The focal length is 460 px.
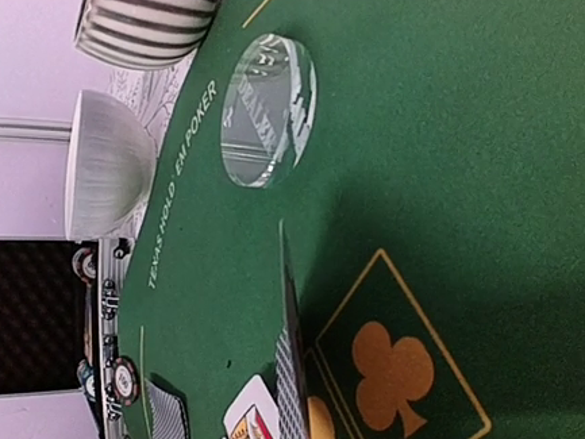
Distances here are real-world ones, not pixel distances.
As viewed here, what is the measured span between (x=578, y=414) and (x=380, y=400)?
5.7 cm

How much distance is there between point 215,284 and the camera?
217 millimetres

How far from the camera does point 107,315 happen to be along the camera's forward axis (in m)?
0.372

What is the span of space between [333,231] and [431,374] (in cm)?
5.5

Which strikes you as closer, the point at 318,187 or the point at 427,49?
the point at 427,49

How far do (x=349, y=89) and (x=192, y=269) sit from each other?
148 millimetres

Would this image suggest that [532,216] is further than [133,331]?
No

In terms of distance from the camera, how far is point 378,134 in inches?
4.86

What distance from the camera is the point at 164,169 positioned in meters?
0.313

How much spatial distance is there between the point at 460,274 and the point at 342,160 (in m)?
0.055

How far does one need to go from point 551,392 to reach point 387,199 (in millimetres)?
64

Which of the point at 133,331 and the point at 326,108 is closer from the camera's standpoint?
the point at 326,108

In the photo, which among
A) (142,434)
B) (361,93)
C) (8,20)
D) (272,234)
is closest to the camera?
(361,93)

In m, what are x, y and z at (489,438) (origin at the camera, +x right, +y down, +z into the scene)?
(0.042, 0.046, 0.084)

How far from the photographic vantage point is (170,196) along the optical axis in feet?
0.966

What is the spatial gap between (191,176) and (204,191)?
28 millimetres

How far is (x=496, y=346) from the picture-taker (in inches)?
3.38

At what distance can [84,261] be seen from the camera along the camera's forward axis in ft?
1.552

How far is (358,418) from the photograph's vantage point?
0.121 meters

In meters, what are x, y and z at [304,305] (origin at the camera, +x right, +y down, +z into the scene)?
(0.004, 0.028, 0.149)

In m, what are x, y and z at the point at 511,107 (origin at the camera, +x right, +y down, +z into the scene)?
(0.045, -0.024, 0.087)

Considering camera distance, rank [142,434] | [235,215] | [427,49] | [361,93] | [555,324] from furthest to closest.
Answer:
[142,434] > [235,215] > [361,93] > [427,49] > [555,324]

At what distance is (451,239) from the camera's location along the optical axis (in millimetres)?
100
